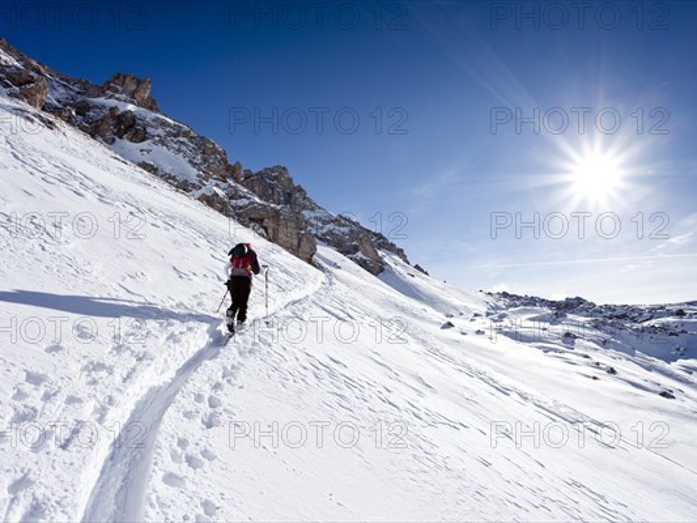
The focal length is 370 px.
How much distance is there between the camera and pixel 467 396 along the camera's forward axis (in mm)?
13106

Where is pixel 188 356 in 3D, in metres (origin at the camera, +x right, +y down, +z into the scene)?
(-3.30, 1.97, 7.74)

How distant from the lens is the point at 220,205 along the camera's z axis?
155ft

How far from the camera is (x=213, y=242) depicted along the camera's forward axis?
1892 centimetres

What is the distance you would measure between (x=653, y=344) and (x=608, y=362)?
4624 centimetres

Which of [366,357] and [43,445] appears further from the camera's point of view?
[366,357]

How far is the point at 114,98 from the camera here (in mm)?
71575

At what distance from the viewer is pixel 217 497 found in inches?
167

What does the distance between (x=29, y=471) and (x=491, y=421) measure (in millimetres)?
11422

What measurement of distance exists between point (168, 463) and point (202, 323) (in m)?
5.16

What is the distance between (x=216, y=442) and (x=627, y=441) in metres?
20.3

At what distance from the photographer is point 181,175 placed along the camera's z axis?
51.2 meters

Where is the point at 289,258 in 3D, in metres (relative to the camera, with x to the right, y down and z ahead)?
(-4.79, -0.26, 30.32)

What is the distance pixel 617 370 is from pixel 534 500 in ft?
129

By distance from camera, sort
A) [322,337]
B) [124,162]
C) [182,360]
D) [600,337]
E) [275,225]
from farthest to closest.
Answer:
[600,337], [275,225], [124,162], [322,337], [182,360]

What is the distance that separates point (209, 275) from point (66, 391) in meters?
9.00

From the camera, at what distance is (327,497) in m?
4.92

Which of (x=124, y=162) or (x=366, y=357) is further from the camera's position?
(x=124, y=162)

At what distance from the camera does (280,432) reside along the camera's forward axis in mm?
5941

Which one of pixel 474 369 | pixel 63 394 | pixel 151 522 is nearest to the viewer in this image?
pixel 151 522

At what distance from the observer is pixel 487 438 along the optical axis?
9.94 m

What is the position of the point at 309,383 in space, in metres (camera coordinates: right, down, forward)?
(-0.86, 2.69, 8.14)

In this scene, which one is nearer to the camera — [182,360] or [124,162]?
[182,360]
